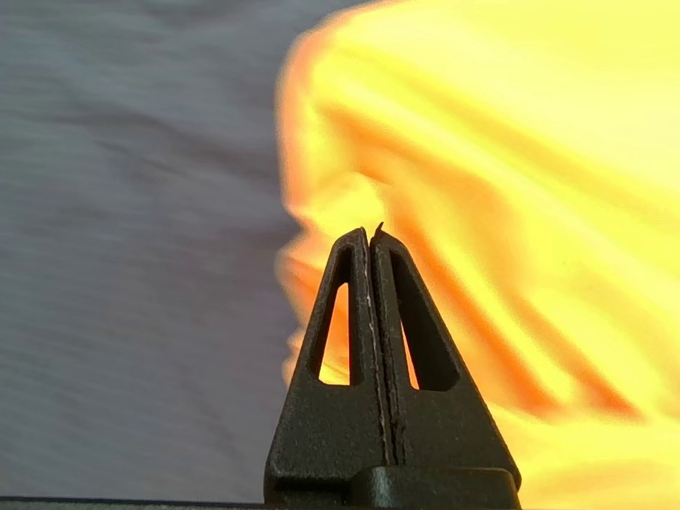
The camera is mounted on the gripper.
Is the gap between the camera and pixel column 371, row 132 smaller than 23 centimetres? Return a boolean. True
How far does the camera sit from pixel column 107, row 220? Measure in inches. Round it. It's about 9 inches away.
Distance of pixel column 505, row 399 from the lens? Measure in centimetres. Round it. It's about 16 centimetres away.
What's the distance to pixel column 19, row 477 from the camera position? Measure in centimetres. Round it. Maybe 22 centimetres.
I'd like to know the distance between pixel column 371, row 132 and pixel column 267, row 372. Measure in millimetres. It comes to 106 millimetres.
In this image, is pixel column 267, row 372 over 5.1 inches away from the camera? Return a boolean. True
